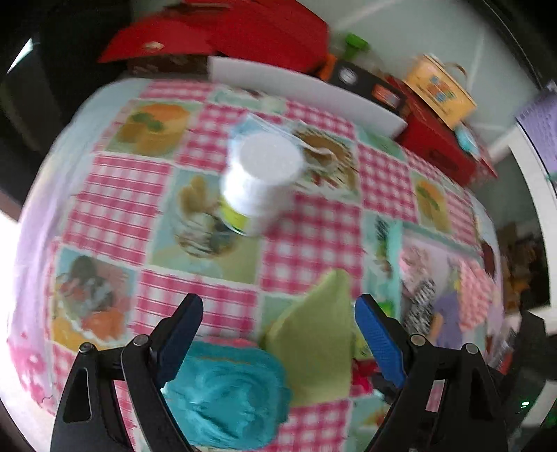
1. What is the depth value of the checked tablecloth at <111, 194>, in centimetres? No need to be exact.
19 centimeters.
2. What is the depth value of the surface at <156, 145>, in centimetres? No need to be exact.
22 centimeters.
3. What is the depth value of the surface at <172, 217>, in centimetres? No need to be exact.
21 centimeters.
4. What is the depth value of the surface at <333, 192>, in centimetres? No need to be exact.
27 centimeters.
